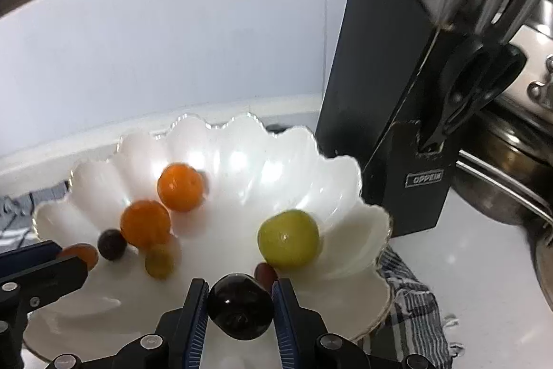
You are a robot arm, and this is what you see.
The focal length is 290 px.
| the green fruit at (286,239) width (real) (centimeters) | 4.7 |
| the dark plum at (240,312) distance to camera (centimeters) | 10.9 |
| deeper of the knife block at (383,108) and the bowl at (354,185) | bowl |
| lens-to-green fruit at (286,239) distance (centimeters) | 20.8 |
